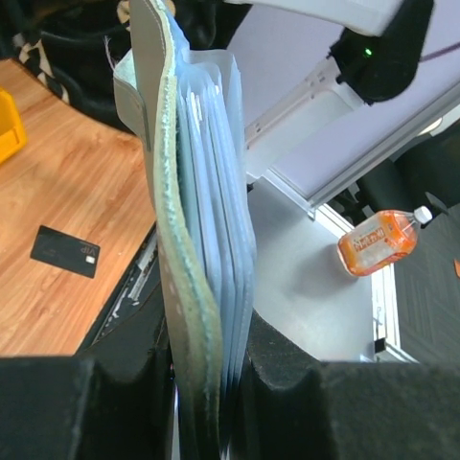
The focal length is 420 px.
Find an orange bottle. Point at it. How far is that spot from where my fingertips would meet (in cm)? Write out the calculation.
Where the fingertips would meet: at (204, 285), depth ≈ 14.9 cm
Orange bottle: at (380, 240), depth ≈ 85.0 cm
Forward = object depth − fingertip depth = 85.0 − 14.9 = 70.1 cm
Right of the fingertips ≈ 35.9 cm
Down from the fingertips ≈ -0.7 cm
Distance = √(forward² + right² + down²) = √(70.1² + 35.9² + (-0.7)²) = 78.8 cm
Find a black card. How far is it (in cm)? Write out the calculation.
Pixel: (62, 251)
Edge pixels: (35, 241), (97, 262)
Span in the image = √((97 − 35)² + (262 − 241)²) = 65 px
Actual span ≈ 8.3 cm
Distance from the camera = focal length × actual span / span in the image = 420 × 8.3 / 65 = 53.6 cm
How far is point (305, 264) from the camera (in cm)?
84.9
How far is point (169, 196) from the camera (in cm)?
7.8
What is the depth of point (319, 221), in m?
0.974
